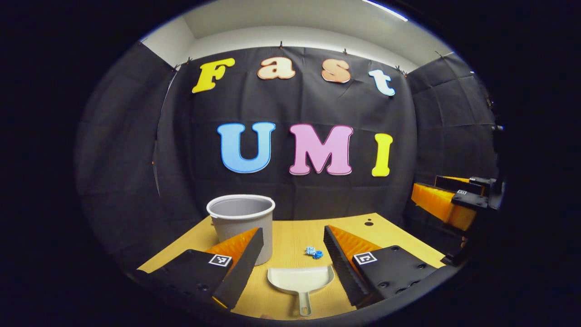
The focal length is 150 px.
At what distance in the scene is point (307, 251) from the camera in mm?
452

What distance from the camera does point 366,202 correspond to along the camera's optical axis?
2.459ft

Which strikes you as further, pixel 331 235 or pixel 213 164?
pixel 213 164

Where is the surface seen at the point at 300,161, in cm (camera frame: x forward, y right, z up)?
(72.0, 5.1, 2.5)

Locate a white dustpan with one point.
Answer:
[300,279]

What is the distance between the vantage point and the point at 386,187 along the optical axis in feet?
2.440

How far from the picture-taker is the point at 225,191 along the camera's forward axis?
2.432 feet

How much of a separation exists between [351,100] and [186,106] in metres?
1.031

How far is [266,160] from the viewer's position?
726mm

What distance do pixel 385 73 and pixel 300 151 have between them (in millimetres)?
955

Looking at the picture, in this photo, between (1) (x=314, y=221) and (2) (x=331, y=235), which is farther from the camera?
(1) (x=314, y=221)

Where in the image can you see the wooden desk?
(386, 234)

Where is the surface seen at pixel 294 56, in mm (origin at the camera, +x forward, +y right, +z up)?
(670, 30, 787)

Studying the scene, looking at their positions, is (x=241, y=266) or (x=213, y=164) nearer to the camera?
(x=241, y=266)

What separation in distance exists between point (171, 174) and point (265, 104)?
0.765m

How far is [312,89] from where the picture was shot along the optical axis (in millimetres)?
696

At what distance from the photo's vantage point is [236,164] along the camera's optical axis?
72.4cm

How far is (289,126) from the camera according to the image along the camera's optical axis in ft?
2.337

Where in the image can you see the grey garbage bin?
(241, 221)

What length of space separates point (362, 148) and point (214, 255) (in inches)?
31.84
